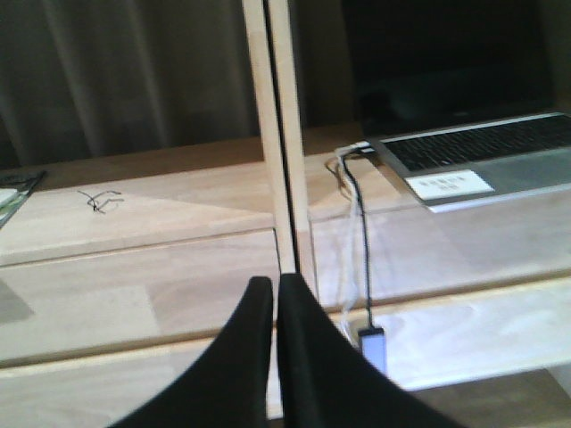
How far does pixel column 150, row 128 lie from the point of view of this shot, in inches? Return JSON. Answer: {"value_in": 33.2}
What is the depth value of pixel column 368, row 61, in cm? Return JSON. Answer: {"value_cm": 67.8}
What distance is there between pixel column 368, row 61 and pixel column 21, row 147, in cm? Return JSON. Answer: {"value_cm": 65.1}
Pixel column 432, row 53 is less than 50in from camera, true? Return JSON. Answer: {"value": true}
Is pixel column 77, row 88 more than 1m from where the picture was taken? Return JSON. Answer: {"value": false}
